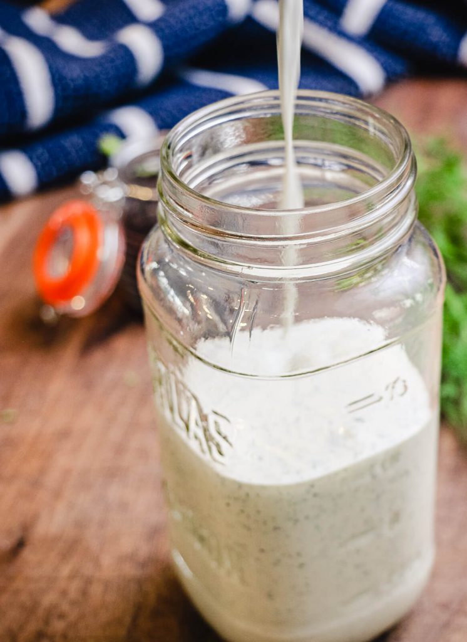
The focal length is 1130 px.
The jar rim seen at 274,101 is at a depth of 32.0 cm.
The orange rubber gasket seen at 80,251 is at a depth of 46.6 cm.
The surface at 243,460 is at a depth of 29.9 cm.
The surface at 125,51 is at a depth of 59.3 cm.
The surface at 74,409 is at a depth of 44.1 cm.
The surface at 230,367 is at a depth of 29.3 cm.
